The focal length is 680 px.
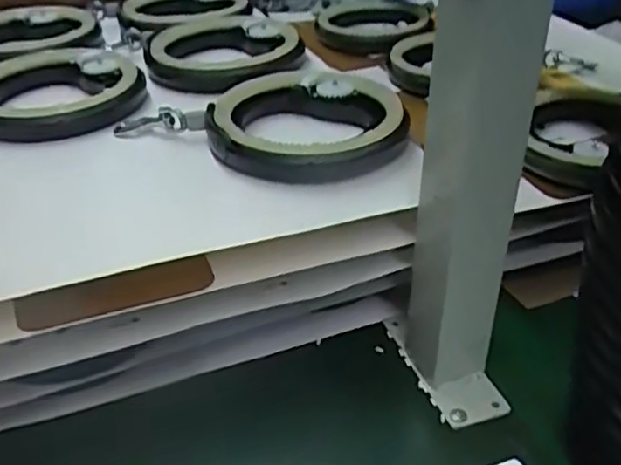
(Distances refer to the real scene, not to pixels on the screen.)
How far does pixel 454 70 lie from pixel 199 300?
17.9cm

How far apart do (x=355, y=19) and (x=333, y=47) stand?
39mm

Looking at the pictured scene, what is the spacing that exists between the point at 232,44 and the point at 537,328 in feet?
1.166

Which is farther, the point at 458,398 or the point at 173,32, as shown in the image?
the point at 173,32

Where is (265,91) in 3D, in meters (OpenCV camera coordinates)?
(-0.032, -0.101, 0.485)

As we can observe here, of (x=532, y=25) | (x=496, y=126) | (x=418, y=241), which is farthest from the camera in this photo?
(x=418, y=241)

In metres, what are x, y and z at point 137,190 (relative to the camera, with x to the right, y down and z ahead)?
(-0.130, -0.032, 0.511)

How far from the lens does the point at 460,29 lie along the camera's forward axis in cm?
29.5

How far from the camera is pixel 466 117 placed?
32.3 cm

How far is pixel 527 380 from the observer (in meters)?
0.502

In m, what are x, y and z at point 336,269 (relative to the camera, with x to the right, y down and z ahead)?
(0.015, 0.021, 0.397)

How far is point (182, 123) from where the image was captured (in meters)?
0.446

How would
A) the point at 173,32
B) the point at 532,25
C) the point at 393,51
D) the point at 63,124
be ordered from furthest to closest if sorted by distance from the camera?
the point at 393,51 > the point at 173,32 > the point at 63,124 > the point at 532,25

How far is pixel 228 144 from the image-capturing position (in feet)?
1.372

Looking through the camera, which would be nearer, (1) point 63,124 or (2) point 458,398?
(2) point 458,398

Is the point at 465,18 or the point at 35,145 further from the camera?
the point at 35,145

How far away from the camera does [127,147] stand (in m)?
0.480

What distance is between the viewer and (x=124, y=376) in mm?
403

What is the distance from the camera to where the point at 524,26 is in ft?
0.934

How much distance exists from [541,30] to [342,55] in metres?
0.523

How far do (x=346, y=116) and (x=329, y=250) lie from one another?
0.130m

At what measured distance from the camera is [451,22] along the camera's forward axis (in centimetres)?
29.5

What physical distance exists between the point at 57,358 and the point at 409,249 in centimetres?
20.7
